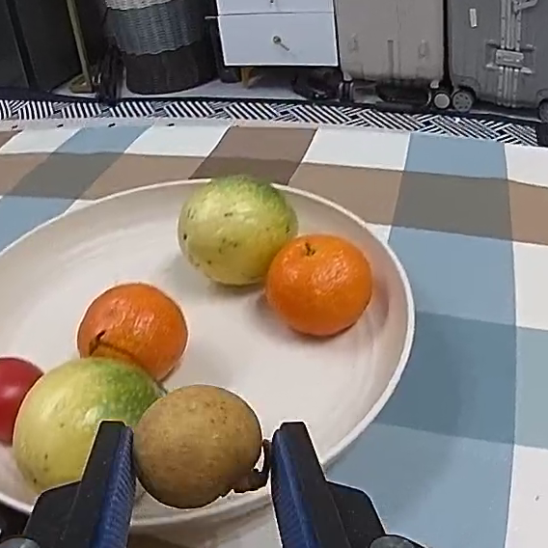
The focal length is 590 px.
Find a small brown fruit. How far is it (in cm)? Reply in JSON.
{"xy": [198, 446], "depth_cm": 11.1}
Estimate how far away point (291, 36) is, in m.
1.527
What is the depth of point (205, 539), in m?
0.179
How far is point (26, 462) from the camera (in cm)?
16.6
